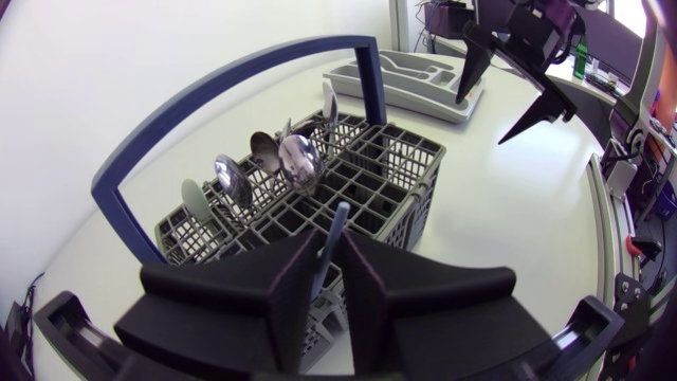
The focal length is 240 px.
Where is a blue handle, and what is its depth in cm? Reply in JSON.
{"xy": [273, 56], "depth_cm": 11.2}
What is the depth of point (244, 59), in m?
0.10
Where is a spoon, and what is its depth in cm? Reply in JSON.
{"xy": [302, 165], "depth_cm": 15.4}
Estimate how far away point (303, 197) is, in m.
0.16
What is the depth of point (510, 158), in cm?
32.6
